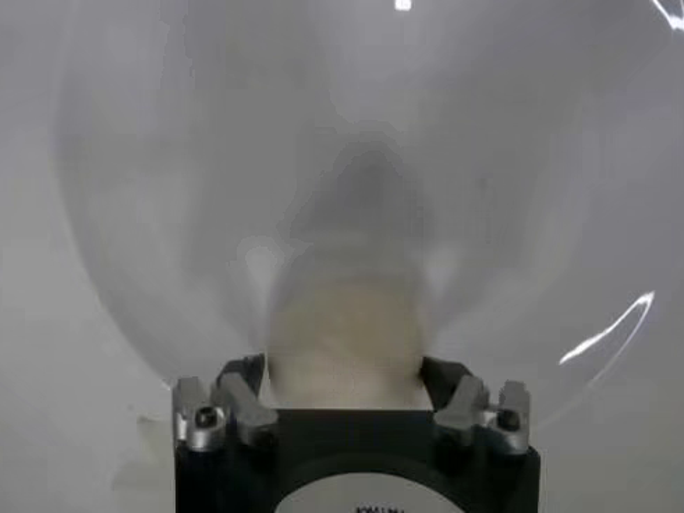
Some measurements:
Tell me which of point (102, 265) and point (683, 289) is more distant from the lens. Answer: point (683, 289)
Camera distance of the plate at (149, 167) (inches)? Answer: 8.9
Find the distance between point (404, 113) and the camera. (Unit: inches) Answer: 9.6
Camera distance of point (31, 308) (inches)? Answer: 9.1
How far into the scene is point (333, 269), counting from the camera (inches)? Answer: 9.7
